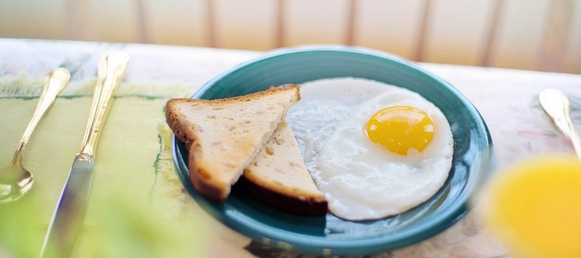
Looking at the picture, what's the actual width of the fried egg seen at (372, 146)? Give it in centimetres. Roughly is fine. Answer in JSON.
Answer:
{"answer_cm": 11}
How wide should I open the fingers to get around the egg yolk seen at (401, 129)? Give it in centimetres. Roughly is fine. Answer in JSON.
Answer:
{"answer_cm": 4}
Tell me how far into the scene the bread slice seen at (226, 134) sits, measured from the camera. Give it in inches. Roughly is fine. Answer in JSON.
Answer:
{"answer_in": 17}
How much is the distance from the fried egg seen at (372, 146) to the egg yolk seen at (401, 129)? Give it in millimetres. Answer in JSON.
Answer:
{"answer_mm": 23}
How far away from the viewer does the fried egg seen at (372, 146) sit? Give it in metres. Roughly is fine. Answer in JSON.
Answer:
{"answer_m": 0.46}
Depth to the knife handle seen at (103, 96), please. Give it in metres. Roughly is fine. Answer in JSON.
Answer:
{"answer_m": 0.49}
